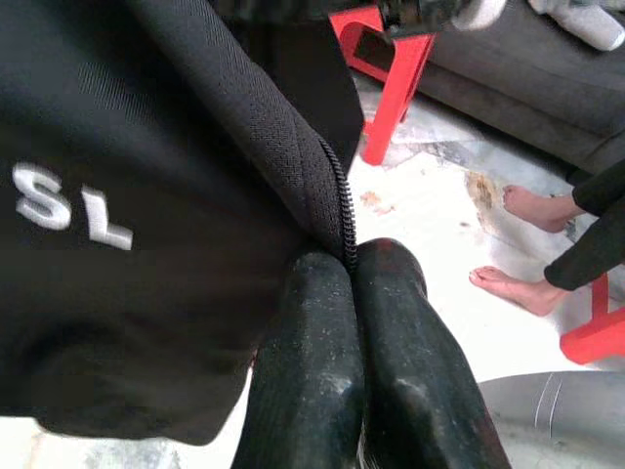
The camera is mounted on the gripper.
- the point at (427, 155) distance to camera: 1350 millimetres.
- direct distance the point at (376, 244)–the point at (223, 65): 48 millimetres.
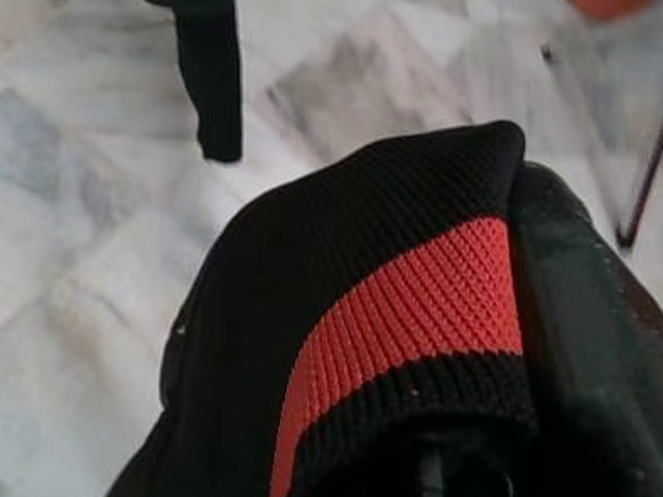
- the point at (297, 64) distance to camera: 1076 millimetres.
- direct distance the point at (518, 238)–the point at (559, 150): 1114 millimetres.
